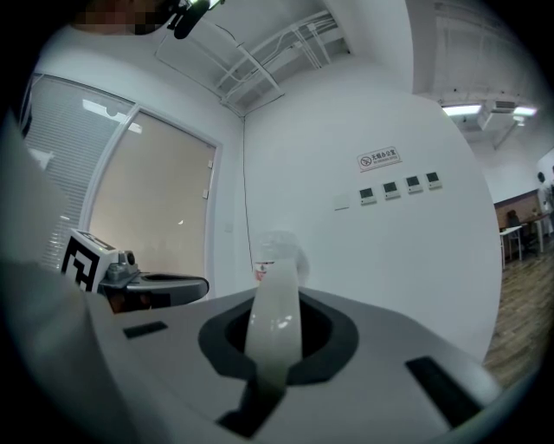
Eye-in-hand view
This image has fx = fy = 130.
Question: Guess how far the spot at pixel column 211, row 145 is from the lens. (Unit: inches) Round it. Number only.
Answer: 48

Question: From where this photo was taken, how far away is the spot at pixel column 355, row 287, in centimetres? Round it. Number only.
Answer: 60

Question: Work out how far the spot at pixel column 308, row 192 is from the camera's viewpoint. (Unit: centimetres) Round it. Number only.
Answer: 86

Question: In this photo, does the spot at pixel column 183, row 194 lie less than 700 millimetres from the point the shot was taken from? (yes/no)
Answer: no

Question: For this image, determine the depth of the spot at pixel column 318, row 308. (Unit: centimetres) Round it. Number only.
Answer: 6

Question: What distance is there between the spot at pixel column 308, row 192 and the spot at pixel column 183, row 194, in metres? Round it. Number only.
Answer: 1.02

